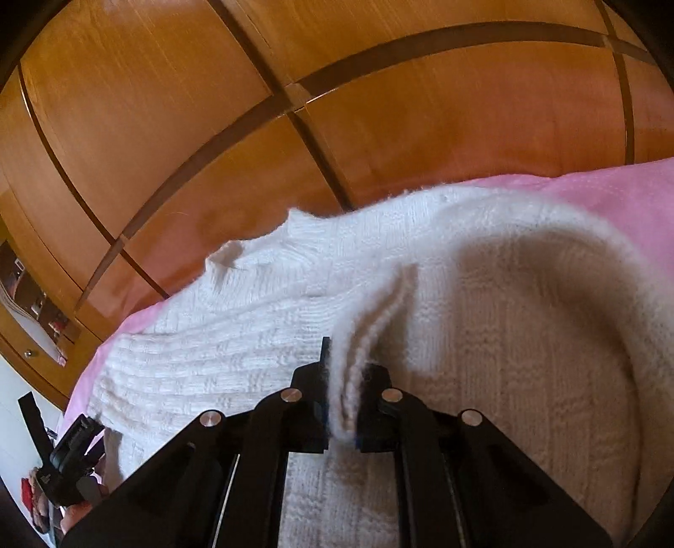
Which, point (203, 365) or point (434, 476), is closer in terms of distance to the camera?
point (434, 476)

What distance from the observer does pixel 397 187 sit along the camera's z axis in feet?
0.821

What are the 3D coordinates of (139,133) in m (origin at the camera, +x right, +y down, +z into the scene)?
(-0.253, -0.194, 0.219)

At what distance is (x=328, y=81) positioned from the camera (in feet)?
0.608

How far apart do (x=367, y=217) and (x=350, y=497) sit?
0.588ft

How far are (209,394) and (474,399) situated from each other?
0.175 m

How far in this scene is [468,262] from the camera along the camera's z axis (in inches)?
4.99

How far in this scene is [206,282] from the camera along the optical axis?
0.254m

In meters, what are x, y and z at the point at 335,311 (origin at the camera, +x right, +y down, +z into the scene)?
(0.000, 0.018, 0.161)

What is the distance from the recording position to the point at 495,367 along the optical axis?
0.317 feet

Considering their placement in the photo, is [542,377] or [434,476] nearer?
[434,476]

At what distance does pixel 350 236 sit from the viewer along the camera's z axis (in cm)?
19.2

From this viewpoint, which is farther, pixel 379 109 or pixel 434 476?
pixel 379 109

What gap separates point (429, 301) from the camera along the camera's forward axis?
12.8 cm

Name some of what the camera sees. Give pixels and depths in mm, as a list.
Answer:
- white knit sweater (235,337): 189 mm

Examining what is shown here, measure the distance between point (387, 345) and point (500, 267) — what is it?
7.4 cm

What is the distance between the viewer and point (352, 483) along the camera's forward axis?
9.0 centimetres

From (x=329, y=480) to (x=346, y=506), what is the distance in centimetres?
1.6
